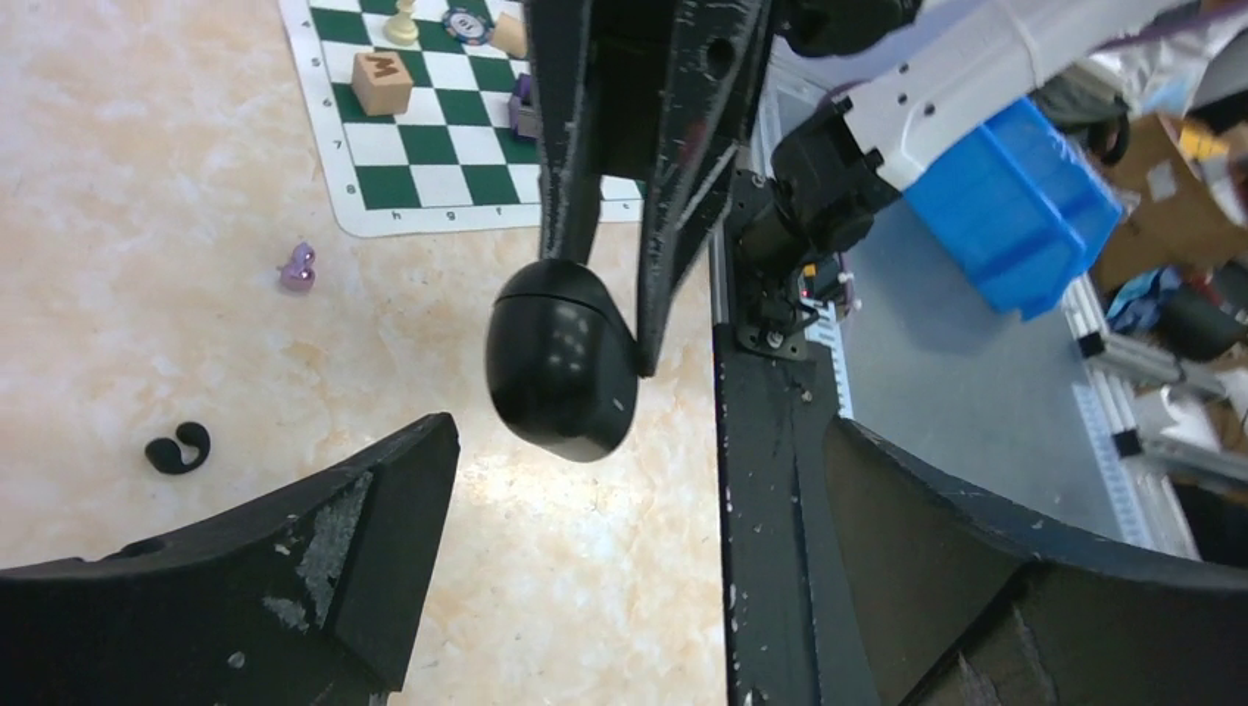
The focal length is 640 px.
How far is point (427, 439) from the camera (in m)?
0.134
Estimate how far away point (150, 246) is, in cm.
35.0
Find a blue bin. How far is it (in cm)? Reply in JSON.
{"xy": [1016, 205], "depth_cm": 63.7}
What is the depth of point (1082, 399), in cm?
70.8
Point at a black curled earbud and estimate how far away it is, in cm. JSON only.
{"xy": [162, 452], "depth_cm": 30.2}
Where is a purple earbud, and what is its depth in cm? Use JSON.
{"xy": [296, 271], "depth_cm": 36.6}
